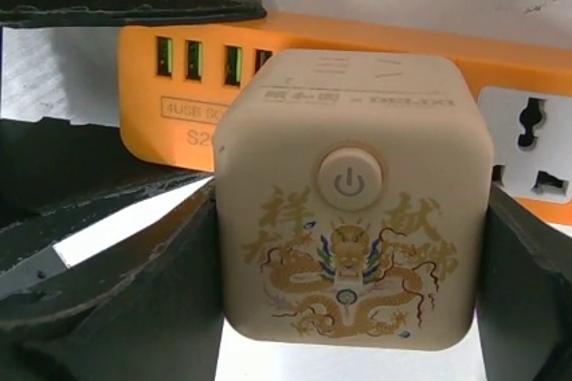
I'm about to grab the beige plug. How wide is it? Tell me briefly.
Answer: About 5.3 centimetres across.
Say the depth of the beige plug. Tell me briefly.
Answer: Approximately 10.8 centimetres.
